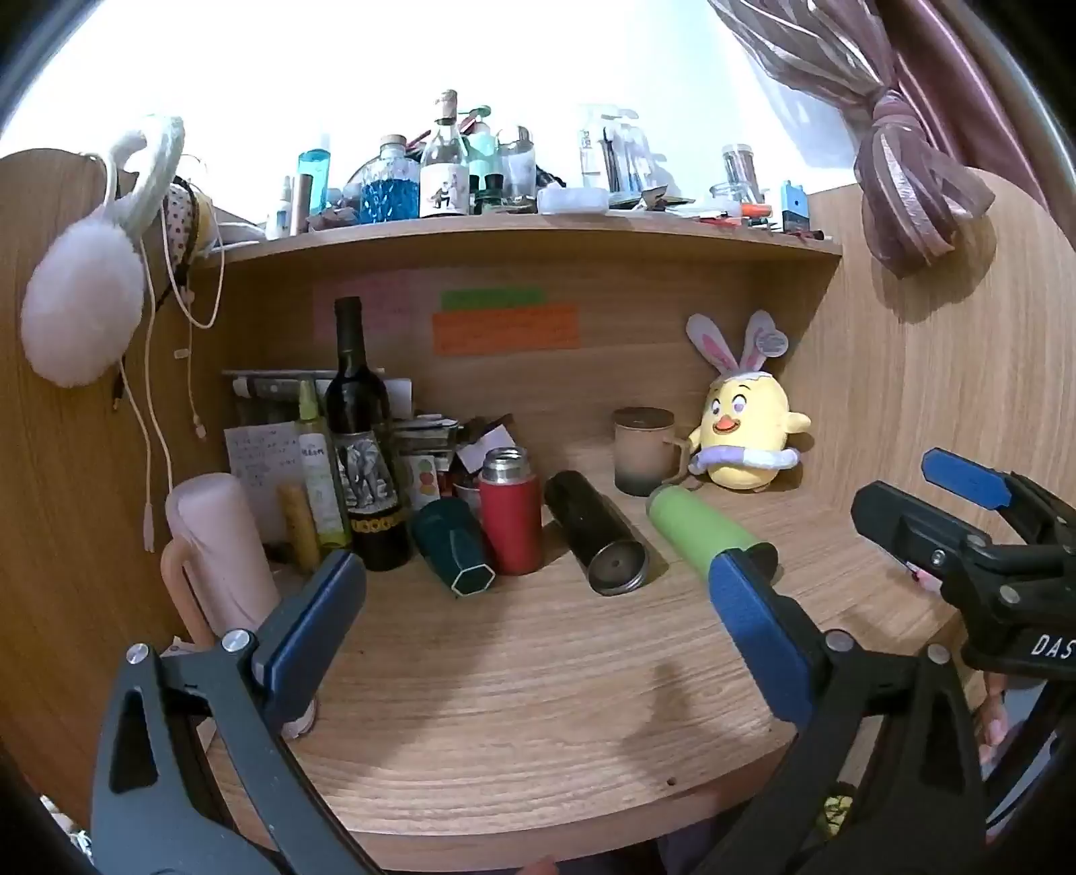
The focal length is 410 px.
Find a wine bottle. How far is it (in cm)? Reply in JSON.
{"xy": [356, 399], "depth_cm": 38.0}
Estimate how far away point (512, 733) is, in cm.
22.5
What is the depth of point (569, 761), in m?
0.20
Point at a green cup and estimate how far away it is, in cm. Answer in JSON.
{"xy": [446, 530], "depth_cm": 39.3}
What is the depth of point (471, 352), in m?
0.57
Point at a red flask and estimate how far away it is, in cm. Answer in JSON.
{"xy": [506, 484], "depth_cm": 38.8}
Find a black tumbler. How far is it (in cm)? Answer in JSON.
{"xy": [614, 560], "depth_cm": 37.2}
